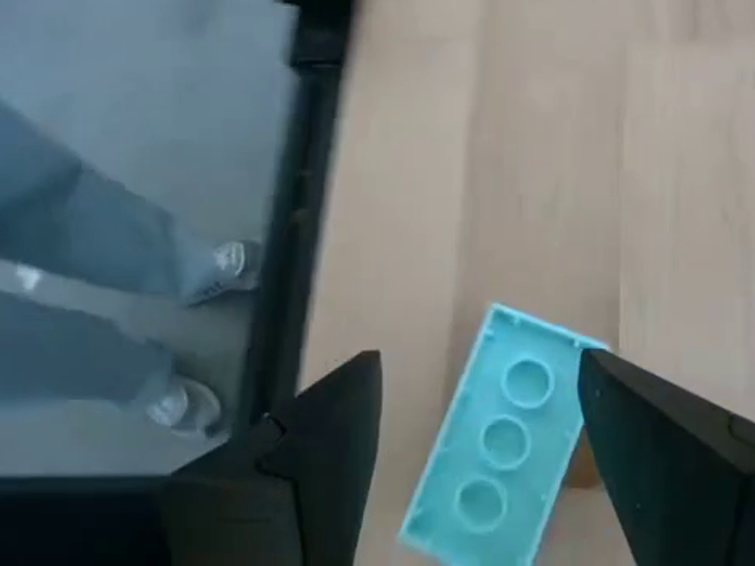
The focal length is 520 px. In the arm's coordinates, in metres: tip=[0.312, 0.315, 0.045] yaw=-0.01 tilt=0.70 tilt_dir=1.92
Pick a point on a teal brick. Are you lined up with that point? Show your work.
Teal brick: pixel (495, 438)
Spot straight below the gripper: (498, 381)
Gap right in the image: about -0.001 m
Gap up in the image: about -0.014 m
Image right, in the arm's axes = (cos(yaw), sin(yaw)) = (cos(-0.01), sin(-0.01)) = (1.000, -0.010)
Image up, in the arm's axes = (-sin(yaw), cos(yaw)) = (0.010, 1.000)
Move = gap right * image right + gap up * image up = -0.001 * (1.000, -0.010) + (-0.014) * (0.010, 1.000) = (-0.001, -0.014) m
New position = tip + move = (0.312, 0.315) + (-0.001, -0.014) = (0.311, 0.301) m
Distance to move = sqrt((-0.001)^2 + (-0.014)^2) = 0.014 m
Lined up (within 0.02 m)? 0.014 < 0.02, so yes
